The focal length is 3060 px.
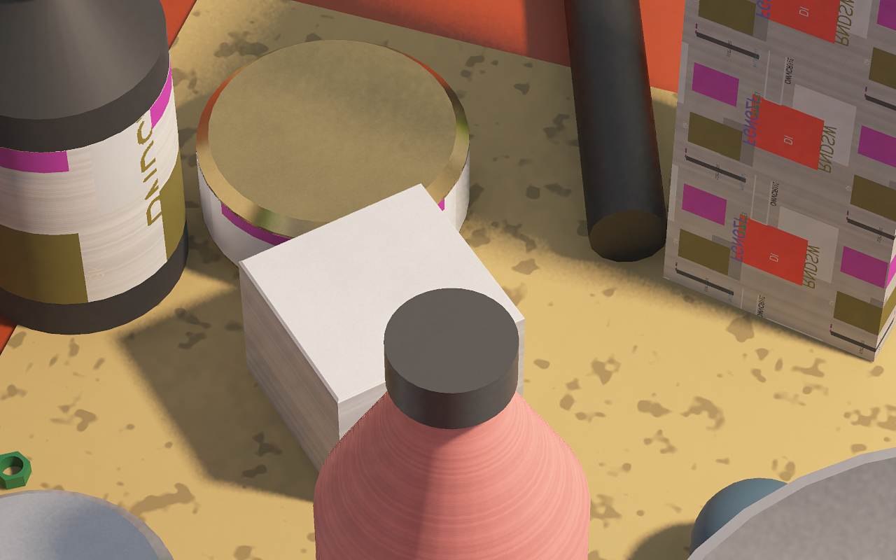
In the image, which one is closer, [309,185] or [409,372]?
[409,372]

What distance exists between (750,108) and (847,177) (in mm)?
34

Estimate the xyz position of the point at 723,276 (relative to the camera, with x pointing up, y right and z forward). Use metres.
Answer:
(0.001, 0.084, 0.937)

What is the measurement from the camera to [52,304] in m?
0.928

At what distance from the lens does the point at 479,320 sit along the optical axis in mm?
681

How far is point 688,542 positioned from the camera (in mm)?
889

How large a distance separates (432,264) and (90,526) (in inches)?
6.65

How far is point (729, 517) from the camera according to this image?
0.849 meters

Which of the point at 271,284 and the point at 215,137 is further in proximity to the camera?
the point at 215,137

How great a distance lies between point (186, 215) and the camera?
97.1cm

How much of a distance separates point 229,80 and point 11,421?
13.0cm

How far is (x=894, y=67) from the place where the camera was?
837 millimetres

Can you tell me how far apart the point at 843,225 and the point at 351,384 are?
0.153 meters

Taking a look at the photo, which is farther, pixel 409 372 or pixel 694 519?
pixel 694 519

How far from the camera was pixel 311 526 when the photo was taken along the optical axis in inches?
35.15

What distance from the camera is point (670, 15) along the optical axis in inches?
40.54

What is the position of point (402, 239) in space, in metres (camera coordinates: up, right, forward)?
(0.012, -0.013, 0.896)
